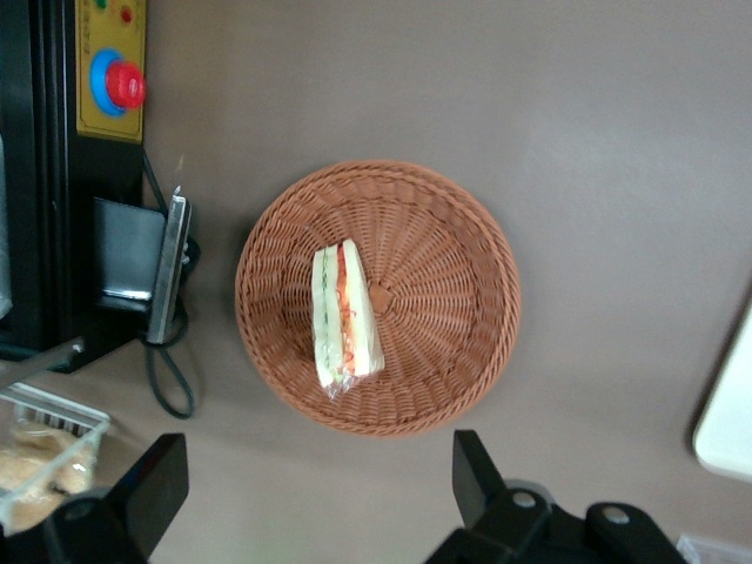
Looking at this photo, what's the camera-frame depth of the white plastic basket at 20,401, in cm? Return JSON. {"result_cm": 56.3}
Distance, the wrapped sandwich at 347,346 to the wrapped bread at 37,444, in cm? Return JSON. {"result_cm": 44.2}
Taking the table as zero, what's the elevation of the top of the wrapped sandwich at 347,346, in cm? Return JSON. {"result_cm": 12.8}
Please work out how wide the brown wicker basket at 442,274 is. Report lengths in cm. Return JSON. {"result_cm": 29.1}
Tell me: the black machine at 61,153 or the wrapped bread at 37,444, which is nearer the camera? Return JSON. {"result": "black machine"}
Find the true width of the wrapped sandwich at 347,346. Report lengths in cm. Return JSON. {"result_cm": 5.8}
